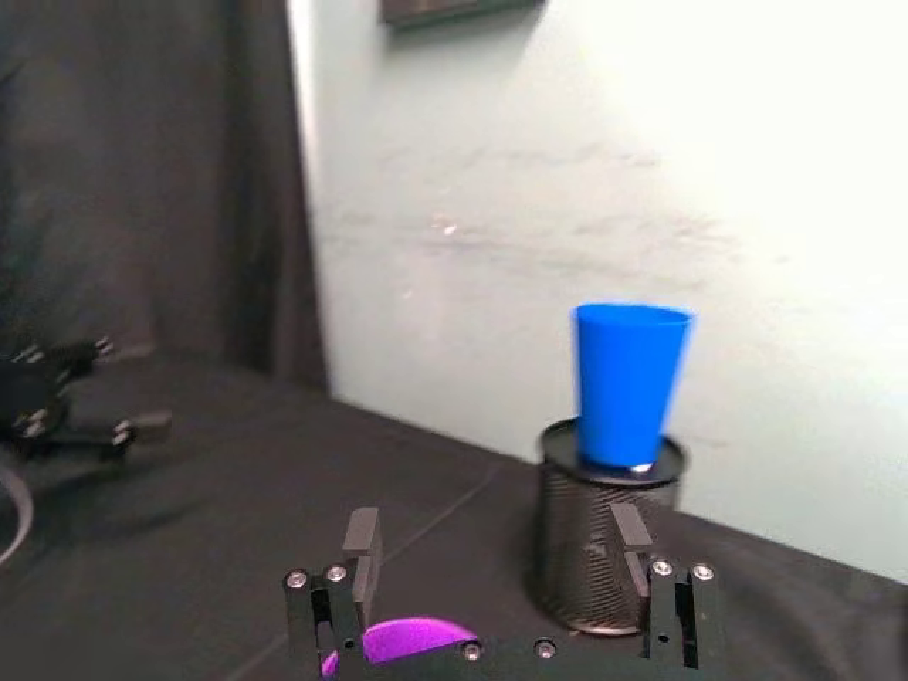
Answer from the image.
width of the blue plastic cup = 0.048 m.
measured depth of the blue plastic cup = 0.283 m.
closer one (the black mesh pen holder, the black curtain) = The black mesh pen holder.
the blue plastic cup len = 0.097 m.
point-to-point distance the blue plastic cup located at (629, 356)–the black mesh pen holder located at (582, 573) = 0.123 m.
